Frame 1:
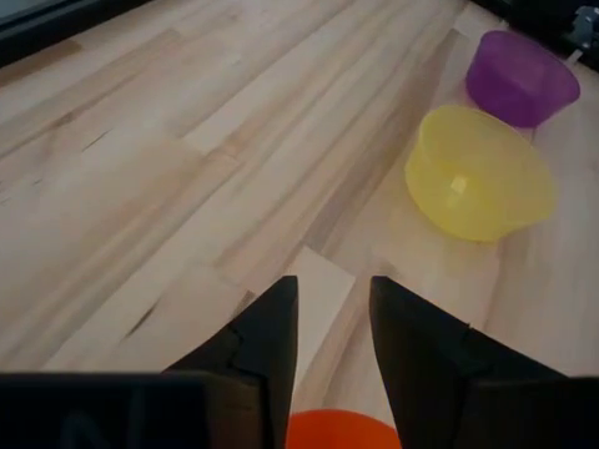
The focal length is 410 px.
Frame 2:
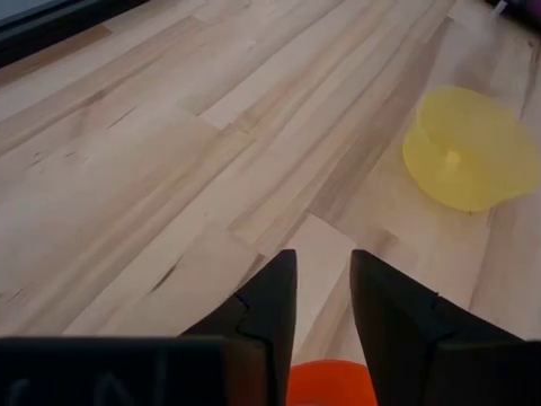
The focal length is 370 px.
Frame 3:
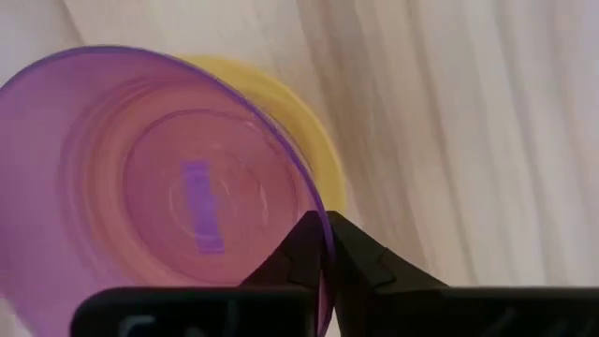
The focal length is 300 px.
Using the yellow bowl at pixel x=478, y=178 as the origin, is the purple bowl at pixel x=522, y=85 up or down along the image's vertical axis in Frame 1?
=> up
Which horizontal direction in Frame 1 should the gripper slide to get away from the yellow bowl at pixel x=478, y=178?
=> left
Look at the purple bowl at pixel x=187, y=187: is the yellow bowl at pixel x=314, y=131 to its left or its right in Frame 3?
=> right
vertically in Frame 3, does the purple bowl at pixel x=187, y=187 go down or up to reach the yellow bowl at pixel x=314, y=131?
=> up
